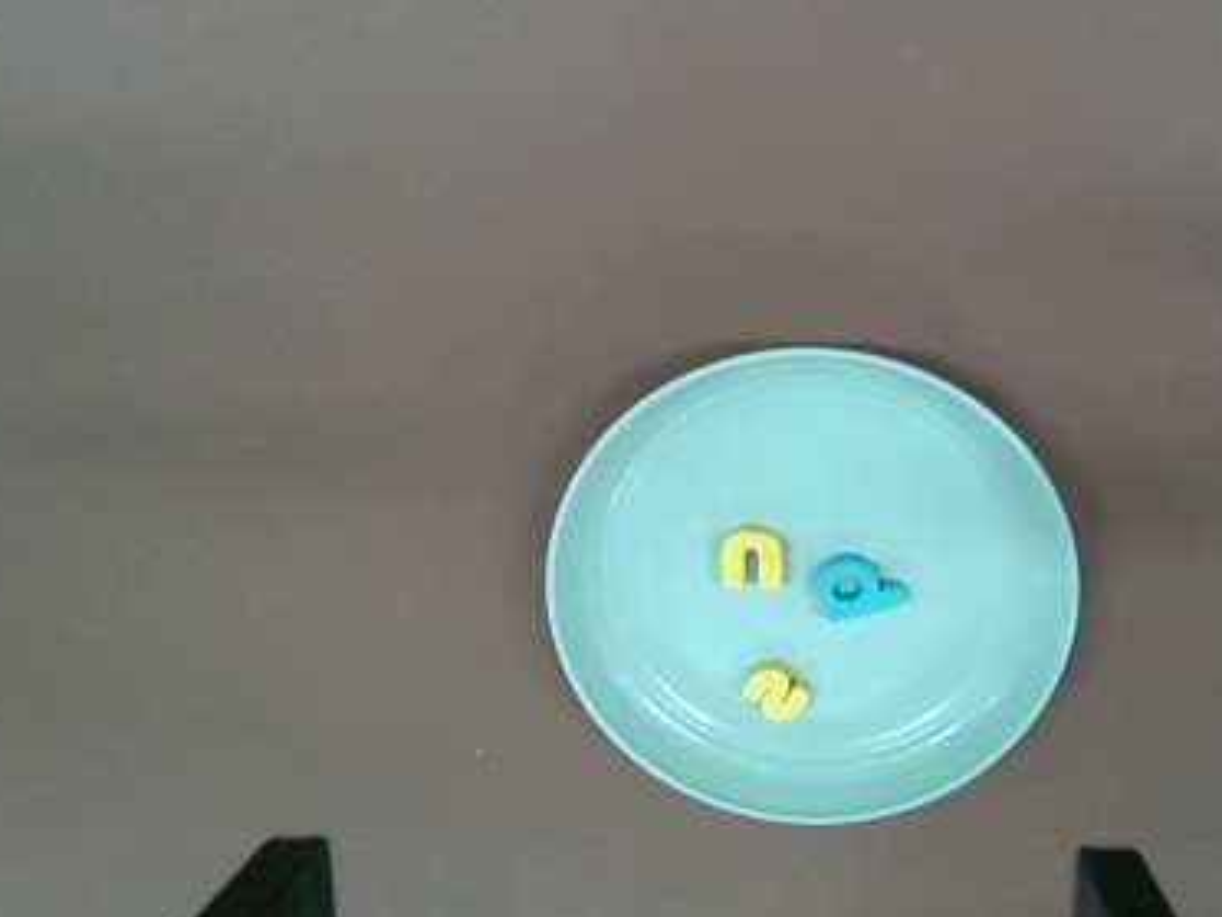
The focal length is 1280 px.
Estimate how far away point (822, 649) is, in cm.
50.3
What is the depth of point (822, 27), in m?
0.427
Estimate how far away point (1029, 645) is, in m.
0.484
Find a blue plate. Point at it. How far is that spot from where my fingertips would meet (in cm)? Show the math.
Where the fingertips would meet: at (716, 875), depth ≈ 16.4 cm
Blue plate: at (832, 448), depth ≈ 47.3 cm
Forward = object depth - fingertip depth = 47.3 - 16.4 = 30.9 cm
Right of the fingertips ≈ 2.3 cm
Down from the fingertips ≈ -4.6 cm
Total distance = √(forward² + right² + down²) = √(30.9² + 2.3² + (-4.6)²) = 31.3 cm
